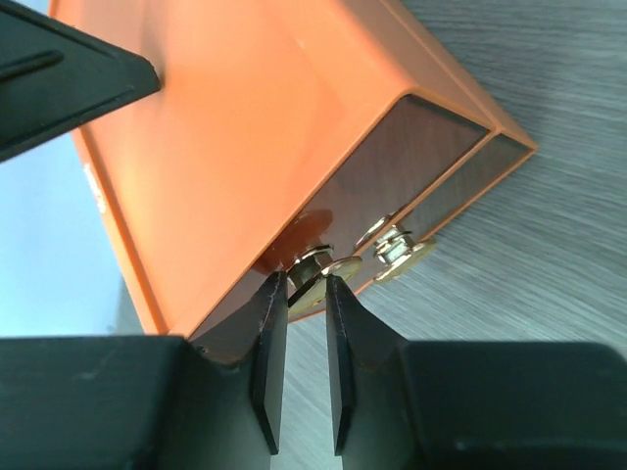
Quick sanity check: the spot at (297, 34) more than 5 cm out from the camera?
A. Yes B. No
A
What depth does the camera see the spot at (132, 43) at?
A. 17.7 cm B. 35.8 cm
A
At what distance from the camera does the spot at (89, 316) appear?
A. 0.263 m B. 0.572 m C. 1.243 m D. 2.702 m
B
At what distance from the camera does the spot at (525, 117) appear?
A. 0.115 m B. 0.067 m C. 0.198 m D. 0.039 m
C
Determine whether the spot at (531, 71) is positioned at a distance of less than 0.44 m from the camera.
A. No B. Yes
B
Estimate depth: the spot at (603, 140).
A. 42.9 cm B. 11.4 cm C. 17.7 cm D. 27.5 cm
C
